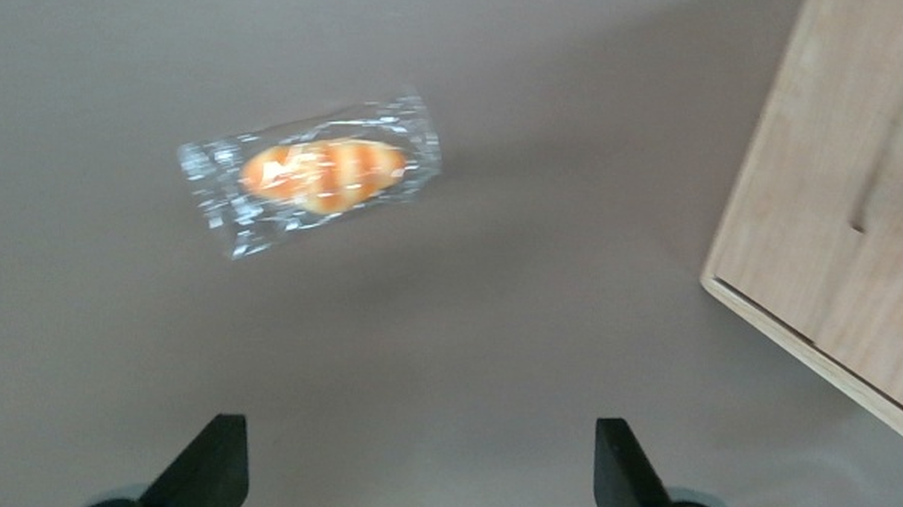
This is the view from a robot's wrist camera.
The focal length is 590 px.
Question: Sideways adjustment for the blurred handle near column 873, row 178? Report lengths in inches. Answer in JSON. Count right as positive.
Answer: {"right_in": 12.1}

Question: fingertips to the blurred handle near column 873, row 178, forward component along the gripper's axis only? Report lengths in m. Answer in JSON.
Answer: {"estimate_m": 0.261}

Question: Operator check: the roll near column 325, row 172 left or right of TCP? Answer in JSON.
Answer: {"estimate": "left"}

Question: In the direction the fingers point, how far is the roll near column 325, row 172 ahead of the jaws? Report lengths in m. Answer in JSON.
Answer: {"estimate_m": 0.298}

